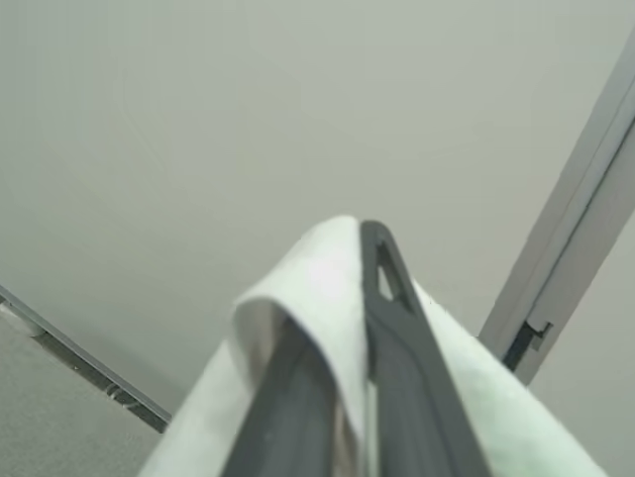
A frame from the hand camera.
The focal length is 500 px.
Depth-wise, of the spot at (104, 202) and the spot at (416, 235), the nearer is the spot at (416, 235).
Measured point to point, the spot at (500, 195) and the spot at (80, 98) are 576 millimetres apart.
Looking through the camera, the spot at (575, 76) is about 416 millimetres away.
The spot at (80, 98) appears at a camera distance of 698 millimetres.
